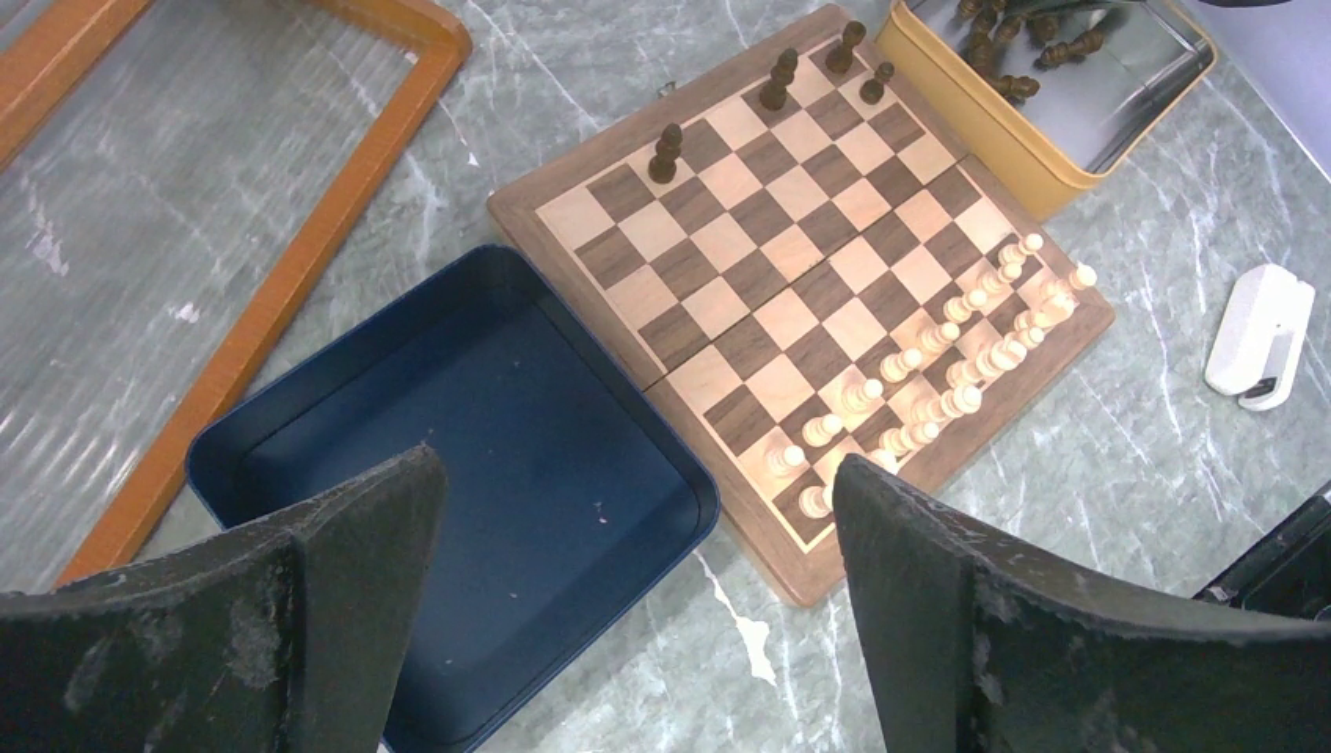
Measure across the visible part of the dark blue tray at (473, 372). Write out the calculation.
Actual span ≈ 19.8 cm
Edge pixels: (341, 339), (580, 650)
Span in the image = √((580 - 341)² + (650 - 339)²) = 392 px
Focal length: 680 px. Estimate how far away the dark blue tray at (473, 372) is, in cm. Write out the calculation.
Distance from the camera = focal length · actual span / span in the image = 680 · 19.8 / 392 = 34.3 cm
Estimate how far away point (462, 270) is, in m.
0.35
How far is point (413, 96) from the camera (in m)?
0.40
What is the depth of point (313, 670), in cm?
9.5
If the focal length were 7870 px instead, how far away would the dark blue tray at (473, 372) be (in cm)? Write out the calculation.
Distance from the camera = focal length · actual span / span in the image = 7870 · 19.8 / 392 = 397.5 cm
